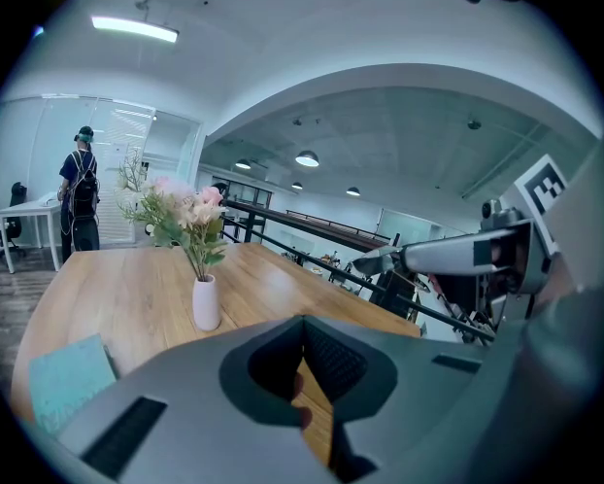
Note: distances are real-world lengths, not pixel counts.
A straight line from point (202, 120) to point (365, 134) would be 11.0 feet long.
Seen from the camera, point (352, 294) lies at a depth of 1.9 feet.
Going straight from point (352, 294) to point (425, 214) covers 15.7 feet.
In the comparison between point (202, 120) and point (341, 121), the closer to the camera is point (202, 120).
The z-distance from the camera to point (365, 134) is 8.8 feet.
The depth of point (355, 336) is 0.2 feet.
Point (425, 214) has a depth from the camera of 12.0 feet.
